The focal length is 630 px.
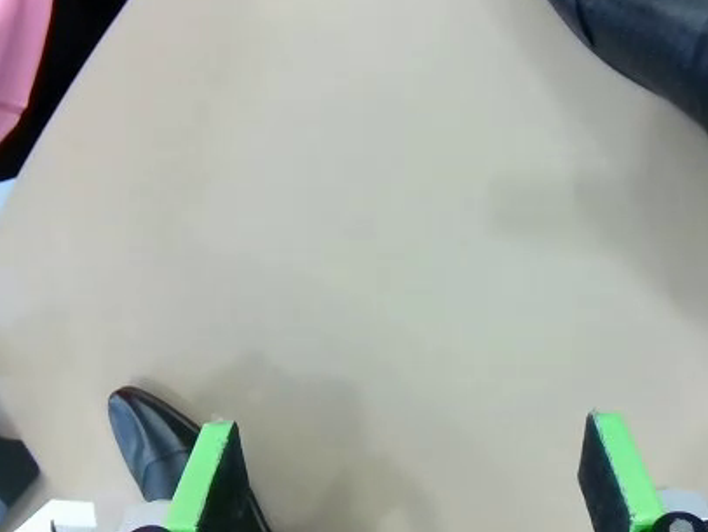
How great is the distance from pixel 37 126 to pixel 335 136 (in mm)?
488

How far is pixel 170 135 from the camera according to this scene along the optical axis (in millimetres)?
430

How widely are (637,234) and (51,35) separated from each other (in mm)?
641

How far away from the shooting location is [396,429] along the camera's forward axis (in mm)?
394

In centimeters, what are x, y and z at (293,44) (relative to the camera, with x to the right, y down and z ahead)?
(-4.0, -14.0, 38.3)

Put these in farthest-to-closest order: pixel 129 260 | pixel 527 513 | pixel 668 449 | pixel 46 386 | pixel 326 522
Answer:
pixel 46 386 → pixel 129 260 → pixel 326 522 → pixel 527 513 → pixel 668 449

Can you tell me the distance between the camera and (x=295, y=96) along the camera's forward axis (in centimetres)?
38.8

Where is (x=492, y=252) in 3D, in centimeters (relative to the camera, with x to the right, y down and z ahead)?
(7.9, -0.8, 35.4)

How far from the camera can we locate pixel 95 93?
0.453m

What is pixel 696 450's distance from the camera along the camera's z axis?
0.322 meters

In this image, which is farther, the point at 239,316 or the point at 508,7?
the point at 239,316

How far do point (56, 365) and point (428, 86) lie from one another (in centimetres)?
39.5

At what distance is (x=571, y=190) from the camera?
0.332 metres

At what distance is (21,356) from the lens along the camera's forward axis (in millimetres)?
534

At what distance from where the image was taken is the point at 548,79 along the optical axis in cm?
32.8

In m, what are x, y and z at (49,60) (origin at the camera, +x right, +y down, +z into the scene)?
(-0.356, -0.234, 0.650)

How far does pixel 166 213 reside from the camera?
44.0 cm

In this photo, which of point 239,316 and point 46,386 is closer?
point 239,316

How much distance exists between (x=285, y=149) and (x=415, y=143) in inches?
3.42

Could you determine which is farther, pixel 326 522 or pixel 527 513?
pixel 326 522

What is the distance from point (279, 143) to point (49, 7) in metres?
0.413

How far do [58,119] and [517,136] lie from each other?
364 mm

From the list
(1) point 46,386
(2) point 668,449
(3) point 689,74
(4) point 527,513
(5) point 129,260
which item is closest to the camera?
(3) point 689,74
